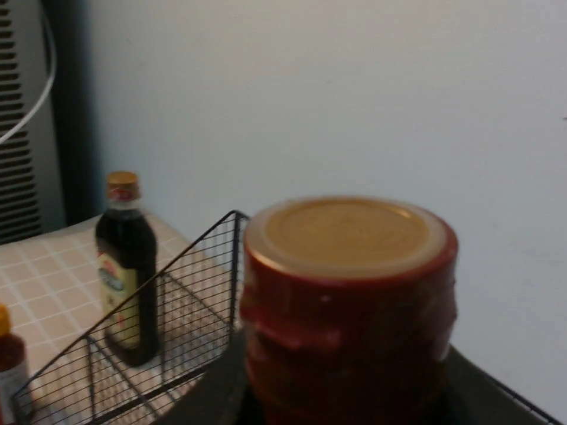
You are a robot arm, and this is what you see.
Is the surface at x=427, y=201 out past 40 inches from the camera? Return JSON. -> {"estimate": false}
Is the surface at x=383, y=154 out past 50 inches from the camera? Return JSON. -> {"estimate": false}
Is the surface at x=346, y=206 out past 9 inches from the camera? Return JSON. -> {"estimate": false}
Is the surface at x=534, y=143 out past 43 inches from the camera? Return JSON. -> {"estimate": false}
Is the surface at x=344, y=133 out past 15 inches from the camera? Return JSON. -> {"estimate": true}
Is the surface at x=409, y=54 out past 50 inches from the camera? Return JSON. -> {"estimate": false}
